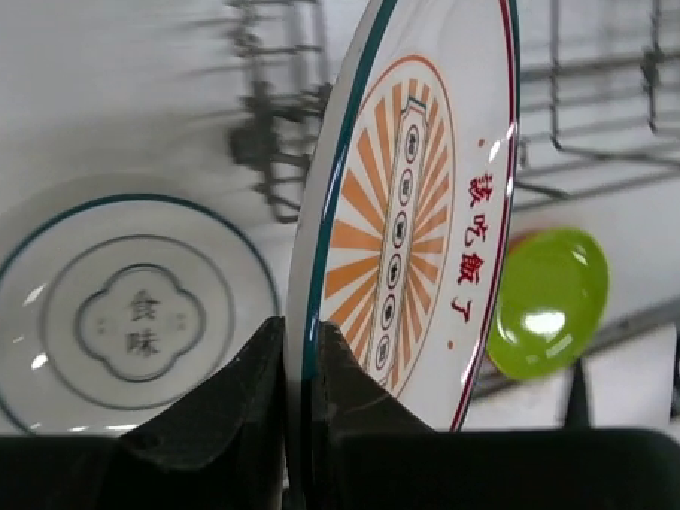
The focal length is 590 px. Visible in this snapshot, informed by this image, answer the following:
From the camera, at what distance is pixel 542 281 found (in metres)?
0.55

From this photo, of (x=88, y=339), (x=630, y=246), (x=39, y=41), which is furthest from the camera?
(x=630, y=246)

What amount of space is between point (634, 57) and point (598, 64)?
4.4 centimetres

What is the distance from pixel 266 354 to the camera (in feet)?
0.38

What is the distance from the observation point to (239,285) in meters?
0.44

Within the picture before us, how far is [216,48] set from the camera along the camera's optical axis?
0.40m

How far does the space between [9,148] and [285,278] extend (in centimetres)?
20.8

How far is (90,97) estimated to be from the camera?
0.37 meters

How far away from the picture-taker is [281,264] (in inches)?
17.74

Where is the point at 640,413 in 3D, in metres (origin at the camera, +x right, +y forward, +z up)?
(0.349, 0.681, -0.185)

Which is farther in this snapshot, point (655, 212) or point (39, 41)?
point (655, 212)

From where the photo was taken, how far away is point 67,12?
13.90 inches

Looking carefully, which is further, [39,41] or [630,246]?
[630,246]

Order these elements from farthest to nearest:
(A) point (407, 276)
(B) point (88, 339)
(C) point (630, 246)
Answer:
(C) point (630, 246)
(B) point (88, 339)
(A) point (407, 276)

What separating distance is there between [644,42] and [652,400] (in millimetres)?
399

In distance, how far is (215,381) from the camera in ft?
0.33

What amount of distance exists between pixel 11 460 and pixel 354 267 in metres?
0.12

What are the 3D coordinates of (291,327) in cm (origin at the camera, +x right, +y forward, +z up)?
(-0.9, 11.3, -1.4)

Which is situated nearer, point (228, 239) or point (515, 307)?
point (228, 239)

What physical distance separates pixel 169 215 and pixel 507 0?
269 millimetres

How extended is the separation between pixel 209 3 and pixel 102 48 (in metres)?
0.08

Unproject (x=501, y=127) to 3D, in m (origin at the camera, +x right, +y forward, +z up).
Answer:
(0.068, 0.250, 0.054)

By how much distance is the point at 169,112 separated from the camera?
0.39 metres
